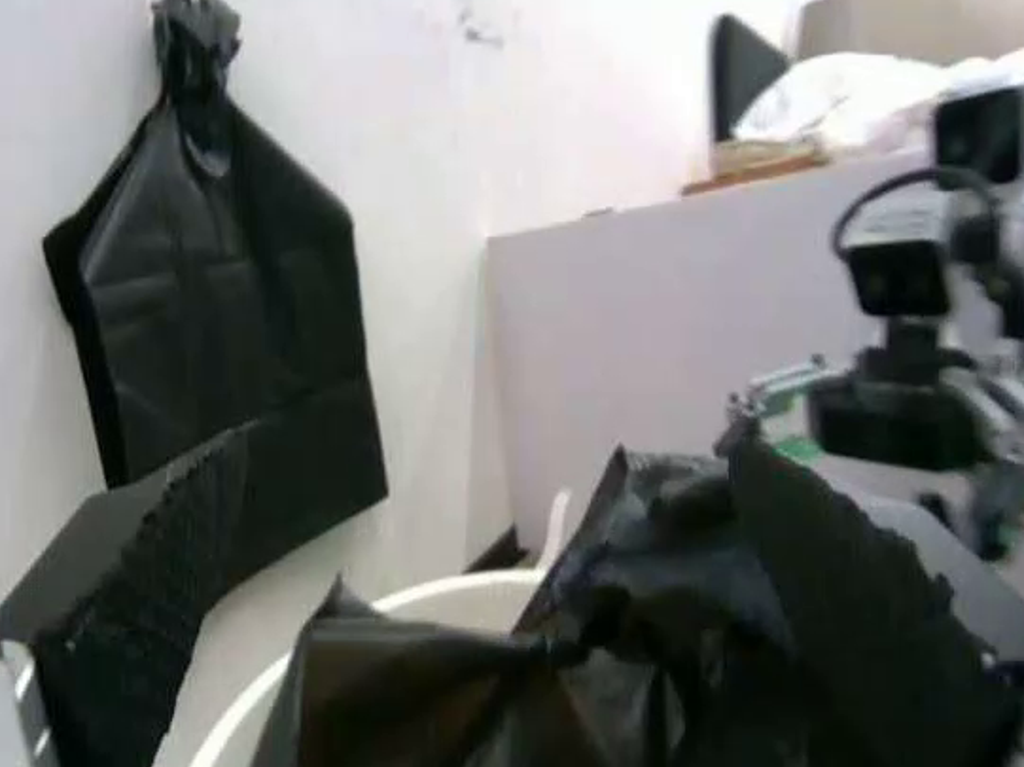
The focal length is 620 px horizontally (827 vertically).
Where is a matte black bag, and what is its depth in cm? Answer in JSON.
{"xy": [205, 277], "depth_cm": 56.4}
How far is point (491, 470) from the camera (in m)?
1.022
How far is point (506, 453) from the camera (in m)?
1.050
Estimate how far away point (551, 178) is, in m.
1.181
